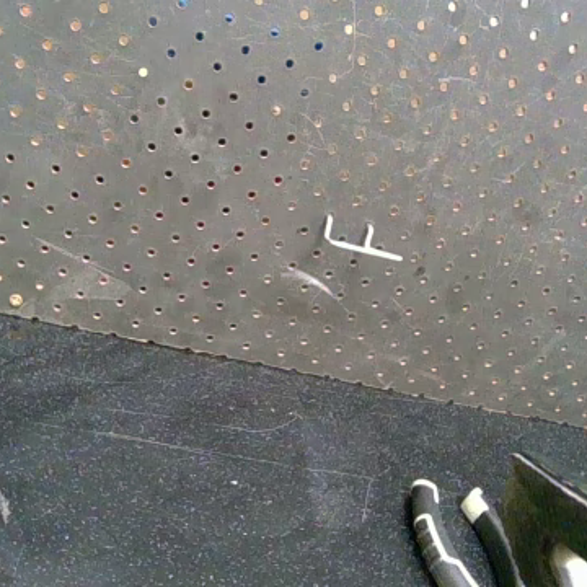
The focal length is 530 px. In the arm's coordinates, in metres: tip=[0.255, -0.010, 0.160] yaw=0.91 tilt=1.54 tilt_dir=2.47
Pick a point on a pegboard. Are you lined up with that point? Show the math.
Pegboard: at (79, 162)
Where the gripper would land if lowered straight down: below the image
Gap right in the image ≈ -0.102 m
Gap up in the image ≈ 0.236 m
Image right, in the arm's axes = (cos(yaw), sin(yaw)) = (cos(0.91), sin(0.91)) = (0.614, 0.790)
Image up, in the arm's axes = (-sin(yaw), cos(yaw)) = (-0.790, 0.614)
Move = gap right × image right + gap up × image up = -0.102 × (0.614, 0.790) + 0.236 × (-0.790, 0.614) = (-0.249, 0.064) m
Goal = tip + move = (0.255, -0.010) + (-0.249, 0.064) = (0.006, 0.054) m
Length of the move = √((-0.249)² + 0.064²) = 0.257 m
Lined up (within 0.02 m)? 0.257 ≥ 0.02, so no
